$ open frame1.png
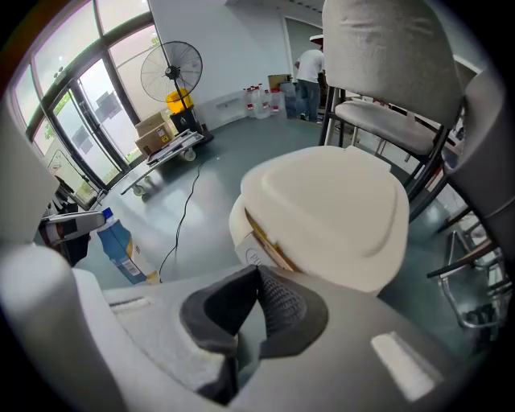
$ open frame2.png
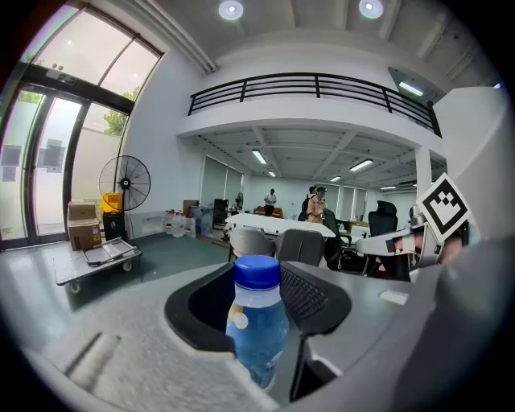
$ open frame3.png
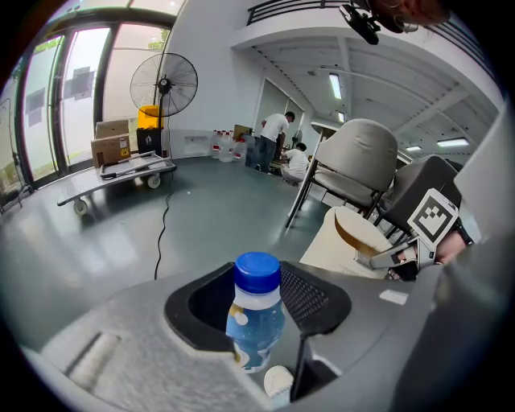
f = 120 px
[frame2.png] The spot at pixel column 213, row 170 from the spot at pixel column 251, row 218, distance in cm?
Roughly 357.2 centimetres

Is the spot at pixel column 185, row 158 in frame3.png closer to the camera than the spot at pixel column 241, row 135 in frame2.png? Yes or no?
Yes

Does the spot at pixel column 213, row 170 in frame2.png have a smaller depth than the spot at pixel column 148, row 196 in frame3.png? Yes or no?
No

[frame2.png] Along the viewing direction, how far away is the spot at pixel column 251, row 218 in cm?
Roughly 155.5 centimetres

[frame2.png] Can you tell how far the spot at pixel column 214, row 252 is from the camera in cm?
Roughly 200.8 centimetres

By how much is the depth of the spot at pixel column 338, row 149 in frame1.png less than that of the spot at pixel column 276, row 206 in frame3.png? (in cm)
95.7 centimetres

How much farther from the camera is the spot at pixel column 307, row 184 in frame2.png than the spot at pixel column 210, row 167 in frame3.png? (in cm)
380.5 centimetres

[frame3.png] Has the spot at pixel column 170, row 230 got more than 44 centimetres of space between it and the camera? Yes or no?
Yes

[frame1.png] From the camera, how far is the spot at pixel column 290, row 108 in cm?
Roughly 213.4 centimetres

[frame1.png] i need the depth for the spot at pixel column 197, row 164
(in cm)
Roughly 115.9 centimetres

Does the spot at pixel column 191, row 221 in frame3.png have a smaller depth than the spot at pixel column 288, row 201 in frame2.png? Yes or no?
Yes

